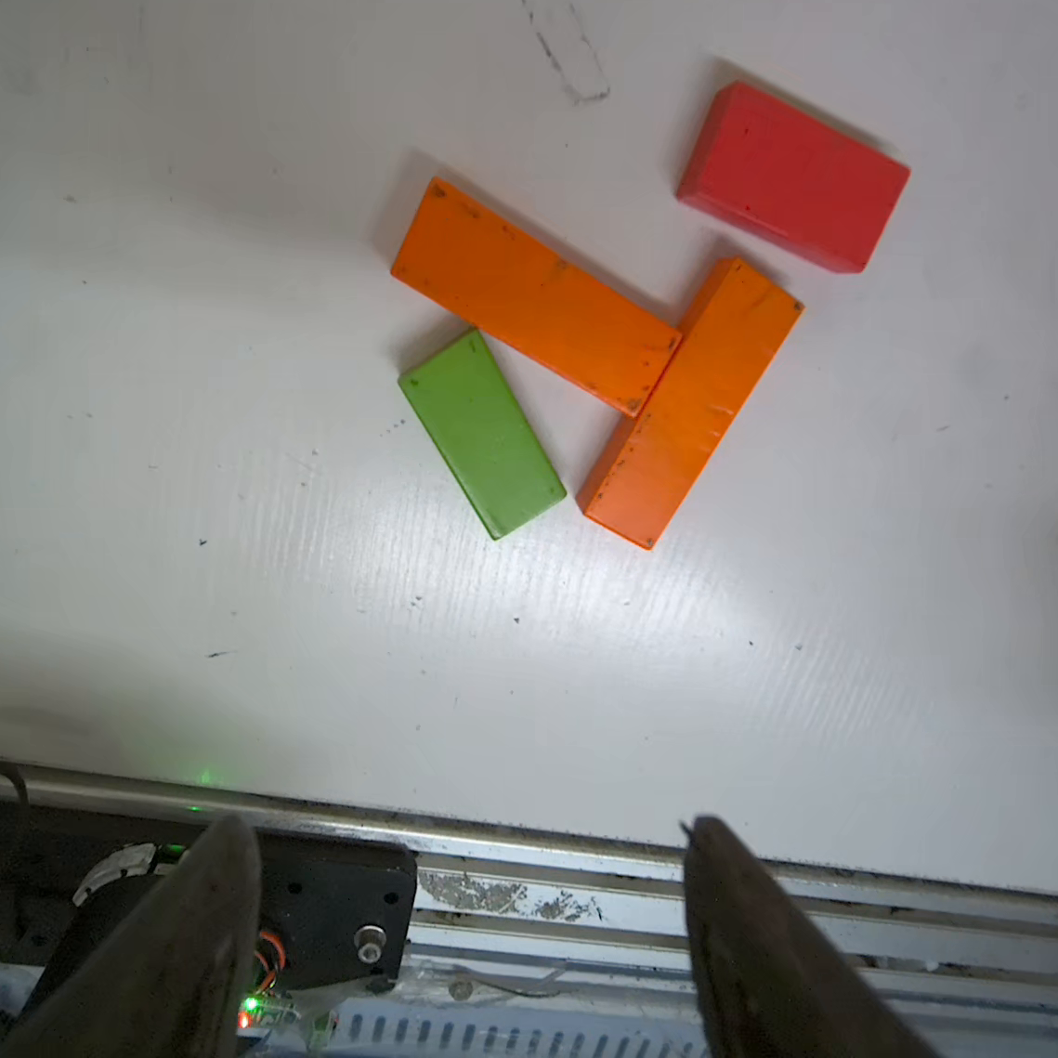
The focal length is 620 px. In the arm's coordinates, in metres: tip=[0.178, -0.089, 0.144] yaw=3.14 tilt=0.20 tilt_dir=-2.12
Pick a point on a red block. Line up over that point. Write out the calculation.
Red block: pixel (782, 173)
Going straight down, the gripper lands at: (432, 533)
Gap right in the picture ≈ 0.103 m
Gap up in the picture ≈ 0.108 m
Picture right, in the arm's axes = (cos(yaw), sin(yaw)) = (cos(3.14), sin(3.14)) = (-1.000, 0.002)
Picture up, in the arm's axes = (-sin(yaw), cos(yaw)) = (-0.002, -1.000)
Move = gap right × picture right + gap up × picture up = 0.103 × (-1.000, 0.002) + 0.108 × (-0.002, -1.000) = (-0.103, -0.108) m
Goal = tip + move = (0.178, -0.089) + (-0.103, -0.108) = (0.075, -0.197) m
Distance to move = √((-0.103)² + (-0.108)²) = 0.149 m
Lined up to begin with (within 0.02 m)? 0.149 ≥ 0.02, so no
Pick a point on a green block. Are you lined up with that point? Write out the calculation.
Green block: pixel (460, 394)
Going straight down, the gripper lands at: (432, 533)
Gap right in the picture ≈ 0.010 m
Gap up in the picture ≈ 0.049 m
Picture right, in the arm's axes = (cos(yaw), sin(yaw)) = (cos(3.14), sin(3.14)) = (-1.000, 0.002)
Picture up, in the arm's axes = (-sin(yaw), cos(yaw)) = (-0.002, -1.000)
Move = gap right × picture right + gap up × picture up = 0.010 × (-1.000, 0.002) + 0.049 × (-0.002, -1.000) = (-0.010, -0.049) m
Goal = tip + move = (0.178, -0.089) + (-0.010, -0.049) = (0.168, -0.138) m
Distance to move = √((-0.010)² + (-0.049)²) = 0.050 m
Lined up (within 0.02 m)? 0.050 ≥ 0.02, so no
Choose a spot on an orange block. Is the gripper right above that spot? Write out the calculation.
Orange block: pixel (485, 270)
Going straight down, the gripper lands at: (432, 533)
Gap right in the picture ≈ 0.017 m
Gap up in the picture ≈ 0.083 m
Picture right, in the arm's axes = (cos(yaw), sin(yaw)) = (cos(3.14), sin(3.14)) = (-1.000, 0.002)
Picture up, in the arm's axes = (-sin(yaw), cos(yaw)) = (-0.002, -1.000)
Move = gap right × picture right + gap up × picture up = 0.017 × (-1.000, 0.002) + 0.083 × (-0.002, -1.000) = (-0.017, -0.083) m
Goal = tip + move = (0.178, -0.089) + (-0.017, -0.083) = (0.161, -0.172) m
Distance to move = √((-0.017)² + (-0.083)²) = 0.085 m
Lined up (within 0.02 m)? 0.085 ≥ 0.02, so no
